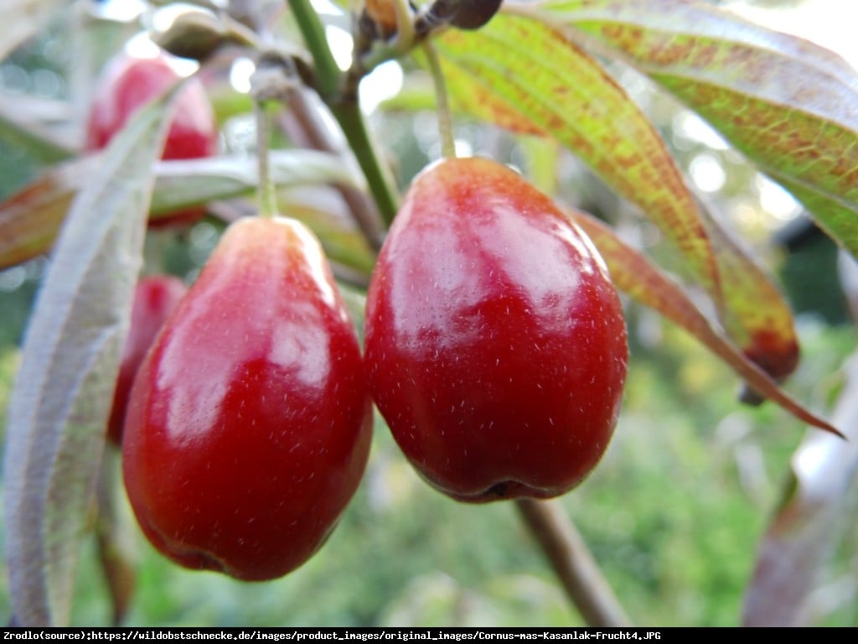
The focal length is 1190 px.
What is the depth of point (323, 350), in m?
0.081
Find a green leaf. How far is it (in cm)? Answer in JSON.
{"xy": [576, 117], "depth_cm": 9.1}
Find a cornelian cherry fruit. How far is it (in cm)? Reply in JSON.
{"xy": [249, 410], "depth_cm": 7.7}
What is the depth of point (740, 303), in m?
0.096
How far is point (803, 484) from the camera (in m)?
0.115
